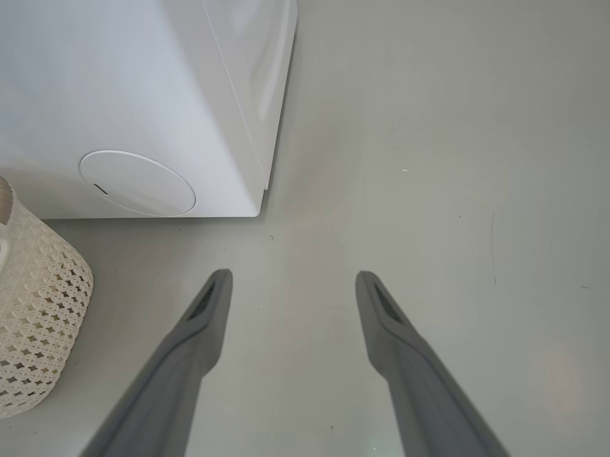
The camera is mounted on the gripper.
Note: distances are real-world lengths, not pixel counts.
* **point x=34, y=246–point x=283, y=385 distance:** 250mm
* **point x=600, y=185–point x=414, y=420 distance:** 391mm
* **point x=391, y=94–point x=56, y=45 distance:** 382mm
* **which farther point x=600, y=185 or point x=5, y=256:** point x=600, y=185
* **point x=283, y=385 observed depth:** 271mm
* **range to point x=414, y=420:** 66mm
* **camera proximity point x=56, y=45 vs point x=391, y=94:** point x=56, y=45
